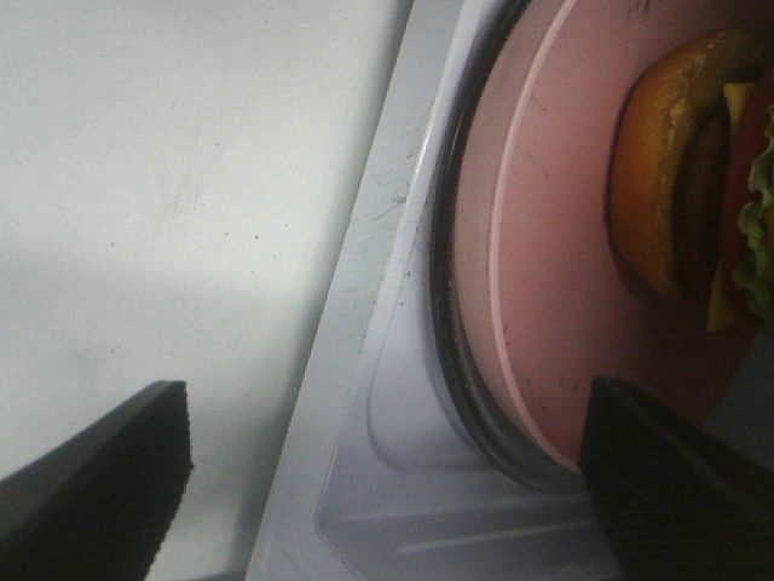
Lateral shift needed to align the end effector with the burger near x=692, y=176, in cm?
Probably 10.9 cm right.
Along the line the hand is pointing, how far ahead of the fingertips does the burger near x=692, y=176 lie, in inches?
About 4.2 in, forward only.
